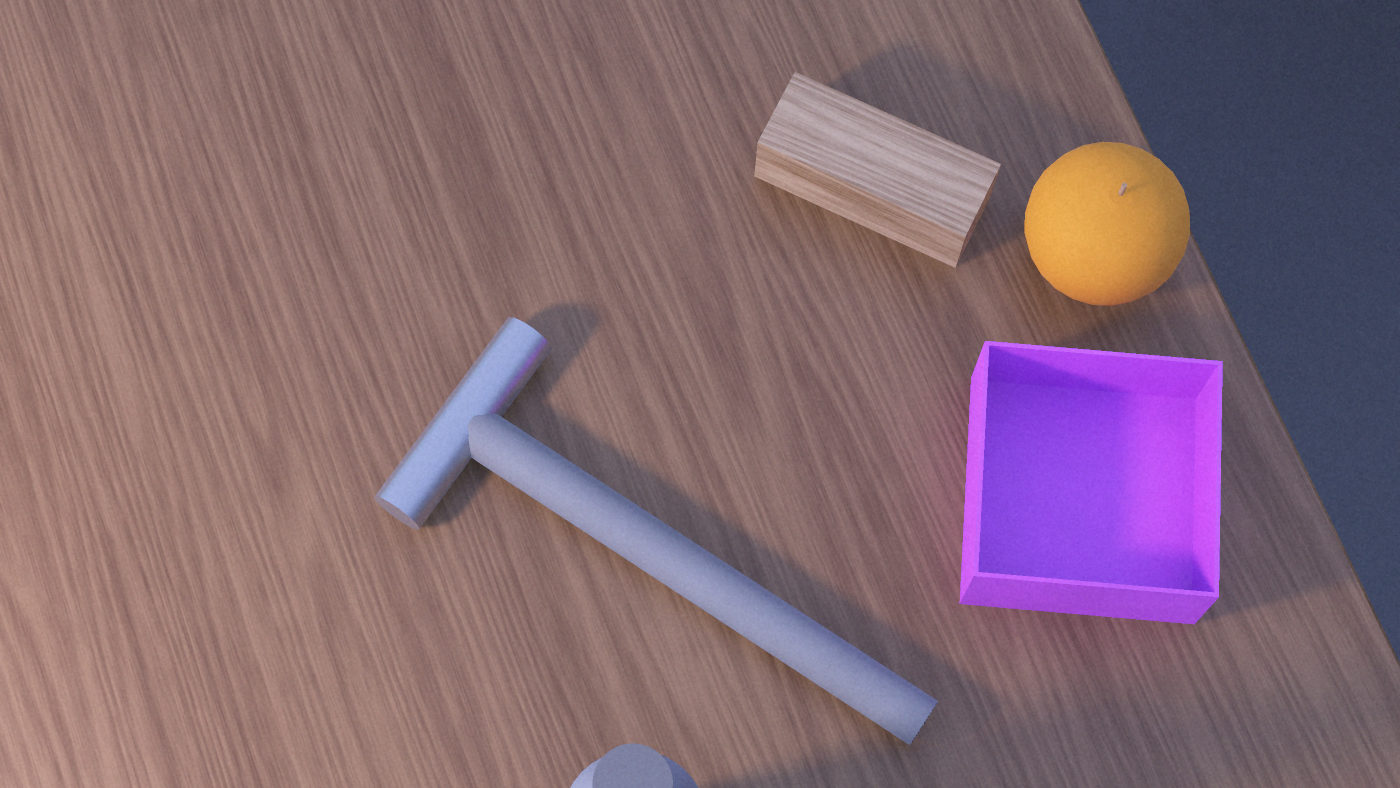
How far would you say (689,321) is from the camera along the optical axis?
1216 millimetres

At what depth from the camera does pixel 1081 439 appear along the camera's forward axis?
1.197 m

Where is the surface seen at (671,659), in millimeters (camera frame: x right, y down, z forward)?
(-14, 126, 1160)

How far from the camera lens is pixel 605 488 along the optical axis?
116.4 cm

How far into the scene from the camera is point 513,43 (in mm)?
1263

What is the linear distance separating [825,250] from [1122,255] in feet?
0.504

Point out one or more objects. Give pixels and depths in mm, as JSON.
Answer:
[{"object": "block", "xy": [875, 169], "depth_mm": 1199}, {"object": "bin", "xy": [1093, 483], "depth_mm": 1189}]

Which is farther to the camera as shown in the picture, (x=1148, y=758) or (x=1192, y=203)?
(x=1192, y=203)

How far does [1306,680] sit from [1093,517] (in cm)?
12.6

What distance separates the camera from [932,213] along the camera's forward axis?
1192 mm

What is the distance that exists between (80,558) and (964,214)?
0.458 m

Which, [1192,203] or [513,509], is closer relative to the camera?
[513,509]

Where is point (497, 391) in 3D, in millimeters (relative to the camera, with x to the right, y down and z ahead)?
(-97, -1, 1176)

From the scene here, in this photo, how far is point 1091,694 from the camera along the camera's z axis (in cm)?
115.9

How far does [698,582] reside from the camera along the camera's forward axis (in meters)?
1.148

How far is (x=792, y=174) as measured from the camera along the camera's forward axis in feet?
3.996

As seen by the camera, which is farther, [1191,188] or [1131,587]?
[1191,188]

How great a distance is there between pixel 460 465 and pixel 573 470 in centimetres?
5.5
